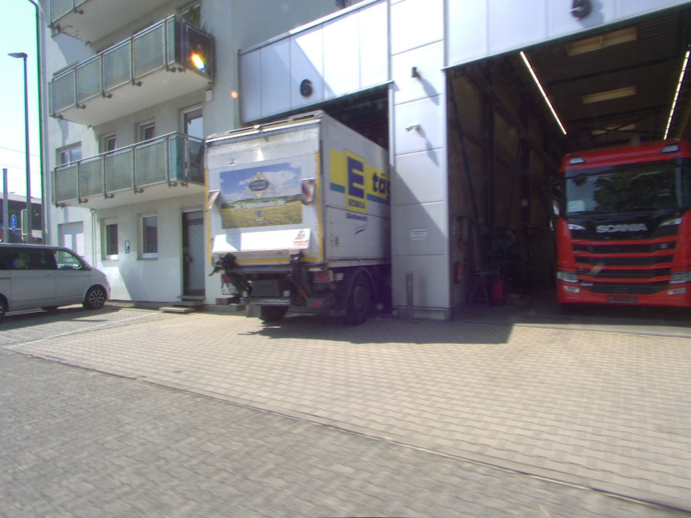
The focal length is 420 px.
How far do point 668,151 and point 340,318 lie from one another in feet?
23.0

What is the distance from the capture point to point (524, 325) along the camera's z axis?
763 centimetres

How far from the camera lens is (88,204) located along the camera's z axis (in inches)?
570

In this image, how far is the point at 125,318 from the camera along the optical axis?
10774 mm

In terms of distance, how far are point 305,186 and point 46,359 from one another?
4.75 metres

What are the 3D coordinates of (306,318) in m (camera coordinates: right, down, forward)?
(-0.87, 1.29, 9.54)

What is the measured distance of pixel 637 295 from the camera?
25.3 feet

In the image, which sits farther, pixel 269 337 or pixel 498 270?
pixel 498 270

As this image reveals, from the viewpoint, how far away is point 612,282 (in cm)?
797

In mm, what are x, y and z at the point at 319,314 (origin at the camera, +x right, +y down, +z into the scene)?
(-598, 1256, 10104)

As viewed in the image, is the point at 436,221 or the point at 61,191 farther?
the point at 61,191

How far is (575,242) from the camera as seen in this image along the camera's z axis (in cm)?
836

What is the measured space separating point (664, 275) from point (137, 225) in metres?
14.0

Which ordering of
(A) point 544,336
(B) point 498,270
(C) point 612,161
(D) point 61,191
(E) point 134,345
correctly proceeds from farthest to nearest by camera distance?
(D) point 61,191
(B) point 498,270
(C) point 612,161
(E) point 134,345
(A) point 544,336

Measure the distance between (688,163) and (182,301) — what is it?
12.3 m

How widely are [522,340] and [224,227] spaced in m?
5.51

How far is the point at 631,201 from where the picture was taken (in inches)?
361

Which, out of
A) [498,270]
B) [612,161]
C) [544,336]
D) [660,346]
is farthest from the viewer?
[498,270]

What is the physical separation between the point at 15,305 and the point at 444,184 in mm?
10905

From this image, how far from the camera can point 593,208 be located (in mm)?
9318

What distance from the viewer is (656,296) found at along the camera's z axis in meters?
7.57

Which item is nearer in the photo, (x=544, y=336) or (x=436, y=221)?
(x=544, y=336)

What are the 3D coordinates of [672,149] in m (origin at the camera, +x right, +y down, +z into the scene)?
(5.96, -1.93, 7.49)
